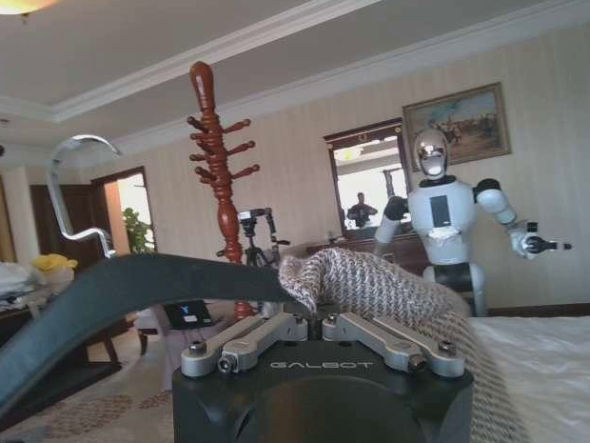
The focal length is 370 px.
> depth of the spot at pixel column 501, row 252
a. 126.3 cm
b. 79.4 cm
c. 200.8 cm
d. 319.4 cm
d.
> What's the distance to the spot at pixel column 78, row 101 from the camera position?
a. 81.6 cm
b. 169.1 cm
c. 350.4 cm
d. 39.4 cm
c.
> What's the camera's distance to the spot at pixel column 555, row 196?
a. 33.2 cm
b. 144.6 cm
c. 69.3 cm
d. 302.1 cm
d.
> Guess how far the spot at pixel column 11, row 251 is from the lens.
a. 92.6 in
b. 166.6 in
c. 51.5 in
b.
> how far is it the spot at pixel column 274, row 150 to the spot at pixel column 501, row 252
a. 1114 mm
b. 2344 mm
b.
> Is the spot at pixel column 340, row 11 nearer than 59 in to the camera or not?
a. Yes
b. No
b.
